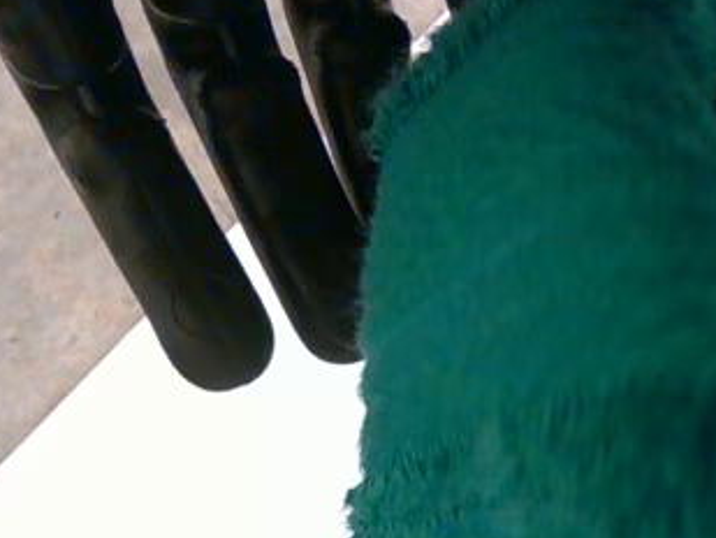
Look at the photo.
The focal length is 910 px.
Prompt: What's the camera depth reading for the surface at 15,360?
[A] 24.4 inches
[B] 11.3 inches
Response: [A] 24.4 inches

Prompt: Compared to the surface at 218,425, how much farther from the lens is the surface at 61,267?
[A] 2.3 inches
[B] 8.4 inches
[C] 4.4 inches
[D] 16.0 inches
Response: [B] 8.4 inches

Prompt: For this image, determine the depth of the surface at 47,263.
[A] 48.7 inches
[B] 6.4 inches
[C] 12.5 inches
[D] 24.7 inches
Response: [D] 24.7 inches

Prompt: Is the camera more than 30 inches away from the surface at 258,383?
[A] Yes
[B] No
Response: [B] No

